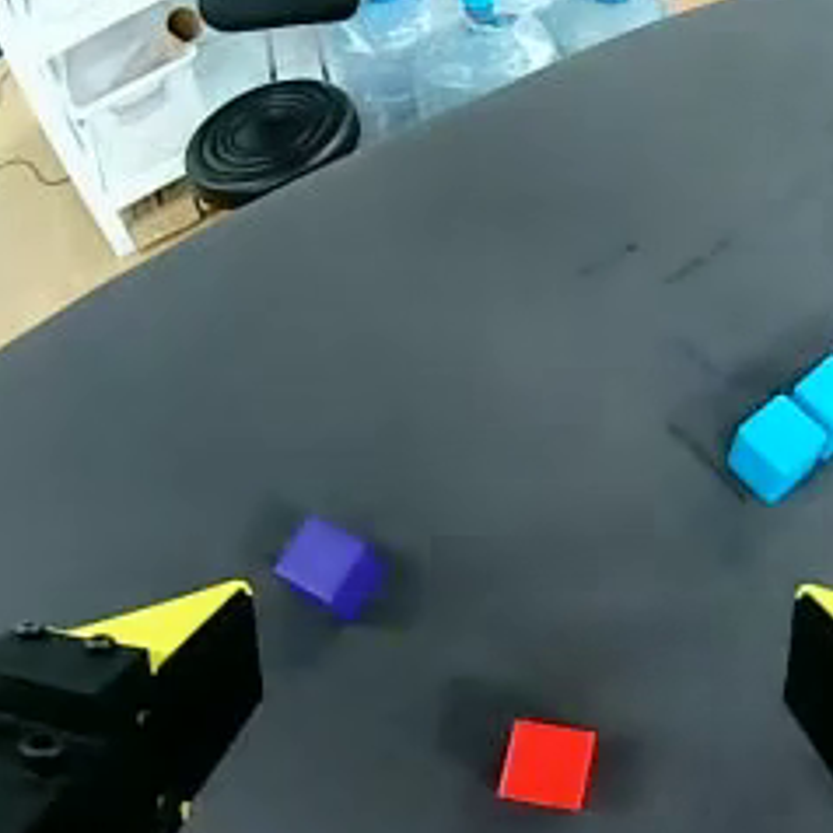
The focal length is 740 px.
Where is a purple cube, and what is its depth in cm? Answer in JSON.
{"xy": [327, 565], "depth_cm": 27.8}
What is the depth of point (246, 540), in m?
0.32
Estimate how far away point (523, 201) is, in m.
0.44
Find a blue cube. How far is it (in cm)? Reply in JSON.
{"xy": [778, 449], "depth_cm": 29.5}
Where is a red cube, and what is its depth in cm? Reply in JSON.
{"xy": [544, 768], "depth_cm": 22.5}
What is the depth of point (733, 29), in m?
0.56
